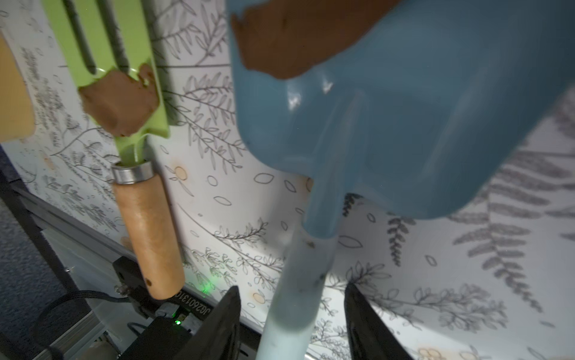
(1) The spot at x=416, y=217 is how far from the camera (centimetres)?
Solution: 6.7
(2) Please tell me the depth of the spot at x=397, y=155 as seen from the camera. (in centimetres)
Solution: 6.2
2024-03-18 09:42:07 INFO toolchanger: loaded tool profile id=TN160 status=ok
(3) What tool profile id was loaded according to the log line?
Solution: TN160
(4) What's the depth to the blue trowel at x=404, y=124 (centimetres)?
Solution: 5.8
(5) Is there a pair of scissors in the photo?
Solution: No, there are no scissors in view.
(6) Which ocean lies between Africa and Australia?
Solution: The Indian Ocean lies between Africa and Australia.
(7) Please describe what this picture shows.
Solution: A blue shovel-like tool and a green fork with a wooden handle, both with brown patches on them, lie on a white surface printed with leafy sprigs, with dark gripper fingers at the bottom edge.
